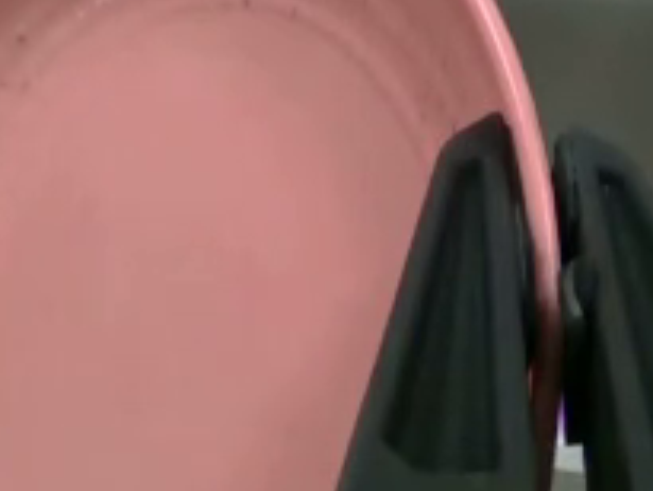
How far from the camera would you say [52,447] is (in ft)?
0.616

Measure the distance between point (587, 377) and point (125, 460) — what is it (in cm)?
10.2

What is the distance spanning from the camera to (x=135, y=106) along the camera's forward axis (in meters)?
0.185

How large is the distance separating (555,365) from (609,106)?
0.649 meters

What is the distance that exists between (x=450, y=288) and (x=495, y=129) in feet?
0.084

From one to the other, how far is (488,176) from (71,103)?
0.108 meters

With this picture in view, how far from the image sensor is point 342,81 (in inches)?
6.16

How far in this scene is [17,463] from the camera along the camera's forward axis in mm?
192

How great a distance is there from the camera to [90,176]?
0.190 meters

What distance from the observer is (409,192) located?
14.6 centimetres

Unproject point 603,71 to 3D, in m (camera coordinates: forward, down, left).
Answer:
(0.758, -0.128, -0.206)

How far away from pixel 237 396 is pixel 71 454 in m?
0.037

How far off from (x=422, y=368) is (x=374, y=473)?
12 millimetres

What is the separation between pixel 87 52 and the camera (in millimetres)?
191

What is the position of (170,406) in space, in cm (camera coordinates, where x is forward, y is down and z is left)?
(17.4, 2.6, 2.4)

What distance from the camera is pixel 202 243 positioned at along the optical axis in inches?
6.83

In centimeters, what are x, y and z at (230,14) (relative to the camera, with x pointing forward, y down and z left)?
(17.2, -3.7, 1.5)

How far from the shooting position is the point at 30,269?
19.6 centimetres
